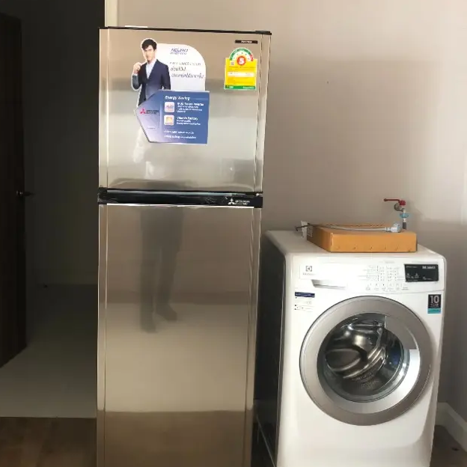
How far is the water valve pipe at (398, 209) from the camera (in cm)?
277.5
